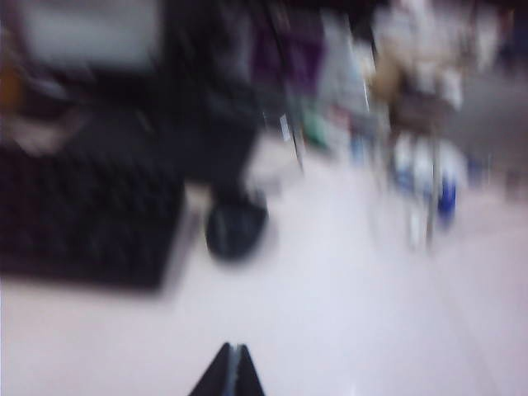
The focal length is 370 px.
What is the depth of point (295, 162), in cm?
56.3
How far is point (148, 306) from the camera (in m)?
0.300
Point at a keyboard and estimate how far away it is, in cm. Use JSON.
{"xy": [79, 219], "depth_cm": 31.5}
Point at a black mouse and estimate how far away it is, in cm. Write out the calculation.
Position in the image: (235, 230)
Endpoints: (205, 230), (264, 230)
Size in the image = 264 - 205 = 59 px
Real size ≈ 5.7 cm
Distance = focal length · real size / size in the image = 370 · 5.7 / 59 = 35.7 cm
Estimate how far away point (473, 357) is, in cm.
33.2
